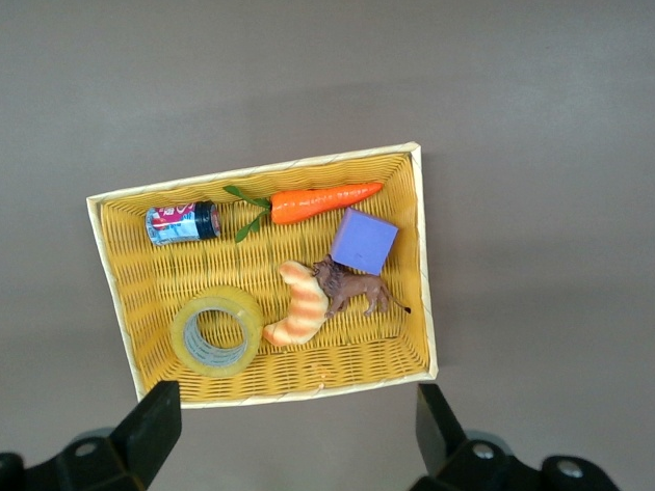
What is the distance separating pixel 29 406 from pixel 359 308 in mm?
503

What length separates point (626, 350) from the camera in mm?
559

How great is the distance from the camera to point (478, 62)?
49.6 centimetres

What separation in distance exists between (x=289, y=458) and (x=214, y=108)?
0.51 metres

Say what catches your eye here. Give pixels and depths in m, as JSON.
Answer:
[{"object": "tape", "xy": [243, 312], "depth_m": 0.500}, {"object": "basket", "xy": [254, 174], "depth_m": 0.461}]

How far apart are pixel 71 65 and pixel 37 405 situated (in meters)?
0.48

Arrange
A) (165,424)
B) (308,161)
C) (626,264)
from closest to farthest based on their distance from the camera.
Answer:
1. (165,424)
2. (308,161)
3. (626,264)

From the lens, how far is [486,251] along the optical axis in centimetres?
53.7

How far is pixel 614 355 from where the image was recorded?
0.56m

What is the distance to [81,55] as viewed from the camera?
1.639ft

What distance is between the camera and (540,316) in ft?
1.81

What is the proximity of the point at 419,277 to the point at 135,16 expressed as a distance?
471 millimetres

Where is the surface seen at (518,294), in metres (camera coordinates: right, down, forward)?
(0.261, 0.067, 0.546)

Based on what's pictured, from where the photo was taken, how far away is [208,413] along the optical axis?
583 millimetres

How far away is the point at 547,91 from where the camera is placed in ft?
1.65

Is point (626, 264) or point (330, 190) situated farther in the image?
point (626, 264)

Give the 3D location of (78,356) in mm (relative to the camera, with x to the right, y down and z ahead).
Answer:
(-355, 159, 570)

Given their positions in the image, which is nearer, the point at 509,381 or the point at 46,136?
the point at 46,136
